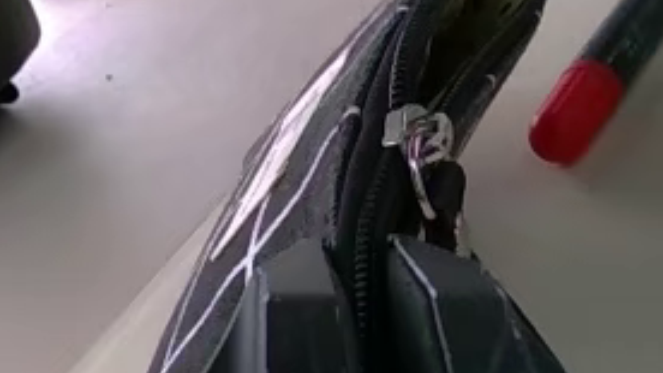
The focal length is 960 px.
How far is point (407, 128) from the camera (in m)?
0.118
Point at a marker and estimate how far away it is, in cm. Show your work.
Position in the image: (594, 85)
Endpoints: (598, 31), (645, 64)
Size in pixels = √((645 − 598)² + (64 − 31)²) = 57 px
True size ≈ 1.6 cm
Distance = focal length × true size ÷ size in pixels = 960 × 1.6 ÷ 57 = 26.9 cm
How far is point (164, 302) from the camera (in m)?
0.267
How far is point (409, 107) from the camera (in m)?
0.124
